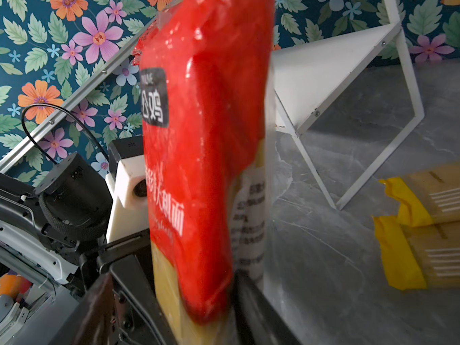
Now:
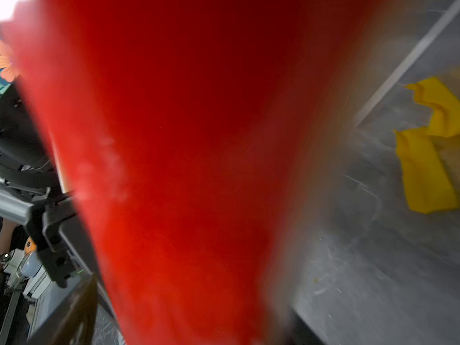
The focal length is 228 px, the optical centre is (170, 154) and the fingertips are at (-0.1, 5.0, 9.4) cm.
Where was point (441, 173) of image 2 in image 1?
[411, 256]
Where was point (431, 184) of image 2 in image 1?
[404, 265]
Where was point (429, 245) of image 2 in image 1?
[407, 321]
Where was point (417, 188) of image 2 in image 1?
[393, 267]
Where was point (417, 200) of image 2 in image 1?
[394, 278]
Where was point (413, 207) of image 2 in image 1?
[391, 283]
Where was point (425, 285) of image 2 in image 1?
out of view
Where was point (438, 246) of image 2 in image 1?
[414, 321]
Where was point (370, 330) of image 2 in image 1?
out of view
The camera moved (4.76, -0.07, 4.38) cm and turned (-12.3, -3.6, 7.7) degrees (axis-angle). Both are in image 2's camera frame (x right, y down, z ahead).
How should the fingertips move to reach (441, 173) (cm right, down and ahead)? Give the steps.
In image 1: (411, 256)
Lens distortion: small
Corrected for the turn = (411, 256) rotated by (12.3, 3.6, -7.7) degrees = (437, 173)
Shift in x = 437 - 441 = -4 px, too small to triangulate
Depth by eye ~ 19.8 cm
Right of the camera = (x - centre x) * depth / focal length = (441 - 170) * 19.8 / 228 = 23.5 cm
Down from the camera = (y - centre y) * depth / focal length = (173 - 154) * 19.8 / 228 = 1.6 cm
From the fingertips = (right, down, depth) - fingertips = (23.5, 1.6, 19.8) - (-0.1, 5.0, 9.4) = (23.6, -3.4, 10.4) cm
Between the fingers? no
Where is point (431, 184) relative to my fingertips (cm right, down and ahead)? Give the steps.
In image 1: (404, 265)
Lens distortion: small
Corrected for the turn = (404, 265) rotated by (12.3, 3.6, -7.7) degrees = (428, 183)
Shift in x = 428 - 431 = -3 px, too small to triangulate
Depth by eye ~ 20.1 cm
Right of the camera ~ 23.1 cm
Down from the camera ~ 2.5 cm
From the fingertips = (right, down, depth) - fingertips = (23.1, 2.5, 20.1) - (-0.1, 5.0, 9.4) = (23.2, -2.5, 10.7) cm
Between the fingers? no
